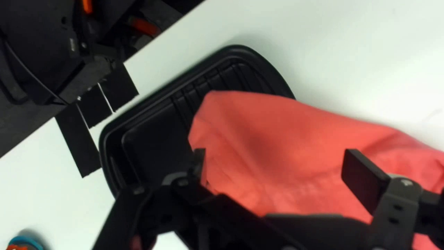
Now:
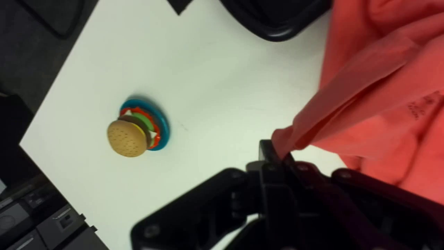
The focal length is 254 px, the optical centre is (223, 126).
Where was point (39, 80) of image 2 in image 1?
out of view
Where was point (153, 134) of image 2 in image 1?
out of view
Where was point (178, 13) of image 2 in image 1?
[82, 176]
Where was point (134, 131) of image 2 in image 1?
out of view
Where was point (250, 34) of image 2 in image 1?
hidden
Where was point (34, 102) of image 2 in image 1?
out of view
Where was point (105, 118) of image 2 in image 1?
out of view
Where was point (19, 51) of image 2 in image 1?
out of view
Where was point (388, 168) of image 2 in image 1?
out of view
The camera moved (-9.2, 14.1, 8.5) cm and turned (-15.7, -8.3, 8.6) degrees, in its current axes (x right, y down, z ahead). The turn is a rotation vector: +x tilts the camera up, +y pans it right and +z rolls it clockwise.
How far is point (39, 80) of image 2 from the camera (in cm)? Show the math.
Match in image 1: out of view, so can't triangulate
Estimated depth ~ 187.4 cm
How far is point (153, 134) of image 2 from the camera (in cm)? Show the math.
Match in image 1: out of view, so can't triangulate
Estimated depth ~ 40.9 cm
